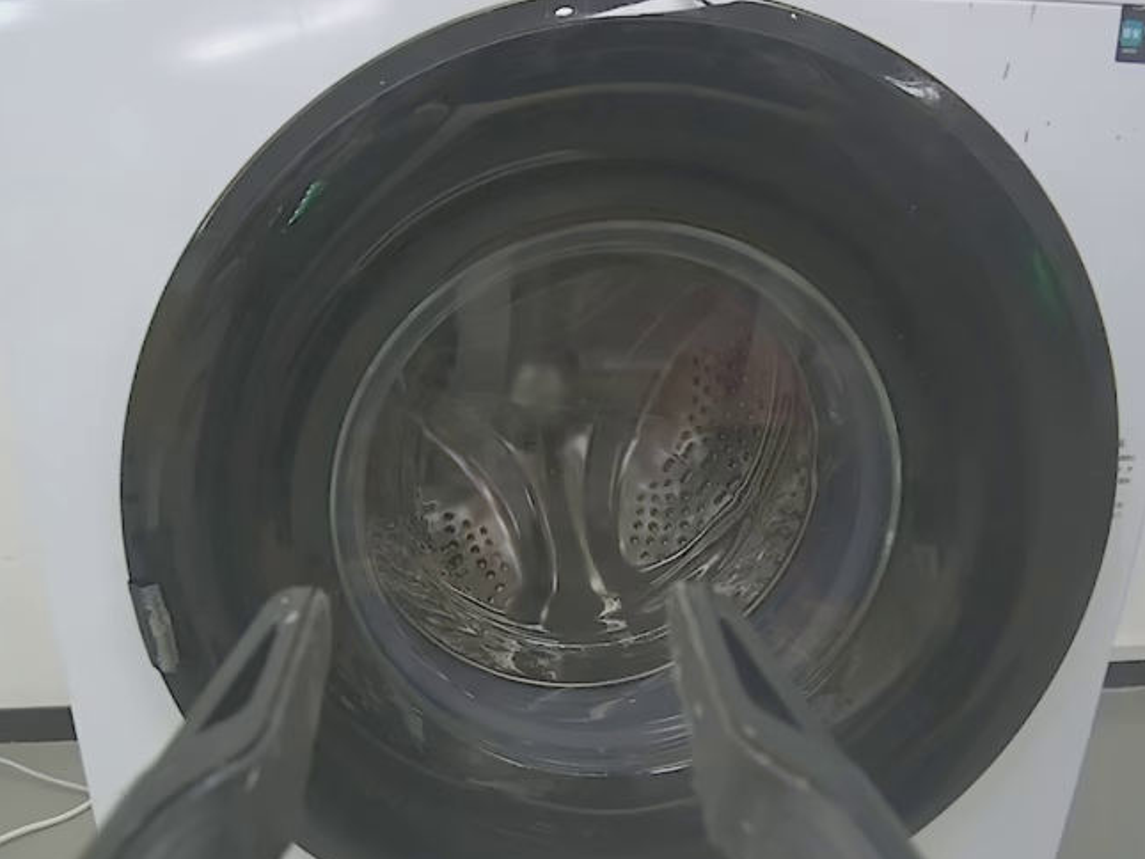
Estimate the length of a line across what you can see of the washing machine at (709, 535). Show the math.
Physical size ≈ 59.5 cm
Edge pixels: (38, 535), (1135, 535)
Apparent size = 1135 - 38 = 1097 px
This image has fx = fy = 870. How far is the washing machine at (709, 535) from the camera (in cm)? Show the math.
Depth = focal length * physical size / apparent size = 870 * 59.5 / 1097 = 47.2 cm
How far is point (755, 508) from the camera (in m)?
0.520
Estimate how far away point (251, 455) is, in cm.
42.4
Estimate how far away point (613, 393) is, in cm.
48.4
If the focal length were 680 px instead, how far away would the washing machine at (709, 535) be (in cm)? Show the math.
Depth = focal length * physical size / apparent size = 680 * 59.5 / 1097 = 36.9 cm
